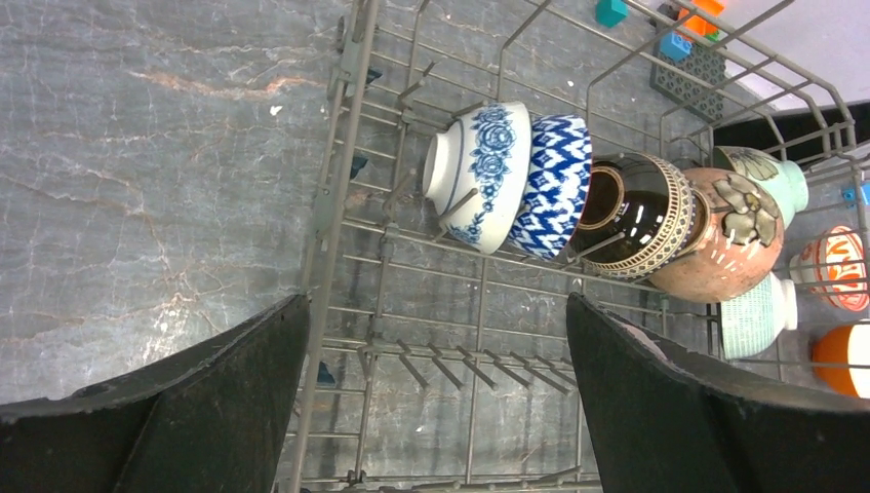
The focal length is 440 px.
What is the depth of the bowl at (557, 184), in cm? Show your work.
Real size ≈ 10.4 cm
Edges: (538, 257), (568, 115)
Apparent size = √((568 − 538)² + (257 − 115)²) = 145 px
Distance from the camera = focal length × real size ÷ apparent size = 440 × 10.4 ÷ 145 = 31.6 cm
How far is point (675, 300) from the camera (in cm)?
51.7
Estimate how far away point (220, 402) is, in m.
0.088
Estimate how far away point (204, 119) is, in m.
0.336
